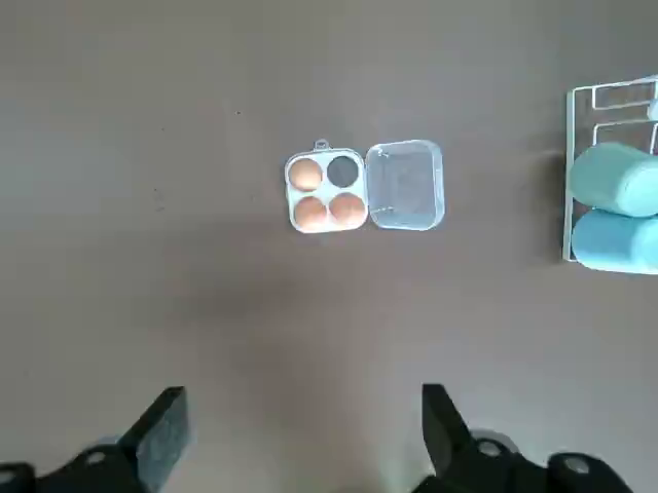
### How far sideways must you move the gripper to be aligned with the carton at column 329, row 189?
Right by 0.6cm

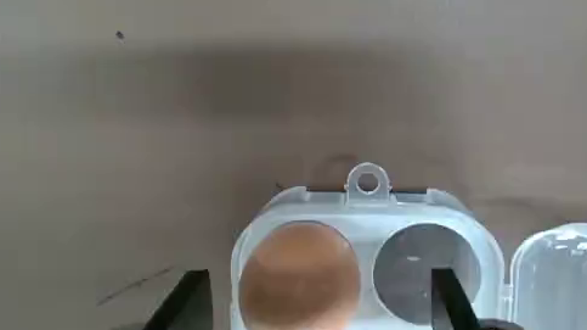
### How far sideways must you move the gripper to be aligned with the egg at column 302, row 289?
Left by 0.8cm

